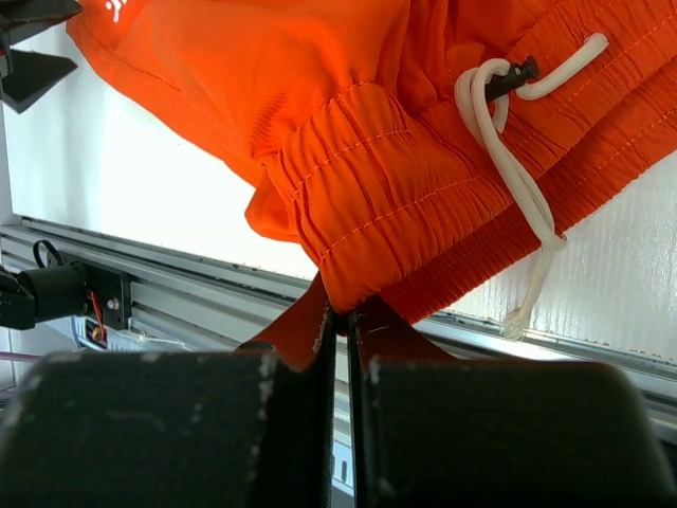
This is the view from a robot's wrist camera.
Which is closer to where the photo was taken from, the spot at pixel 579,345 or the white drawstring at 517,181?
white drawstring at 517,181
what depth is the spot at pixel 51,259 at
Report lengths in inches. Number only.
21.4
How far from the camera would you say the spot at pixel 37,95 is (inches)? Number only.
14.6
which is deeper the spot at pixel 55,116 or the spot at pixel 332,149
spot at pixel 55,116
Find the depth of the spot at pixel 310,105. Report lengths in inches. Number only.
6.2
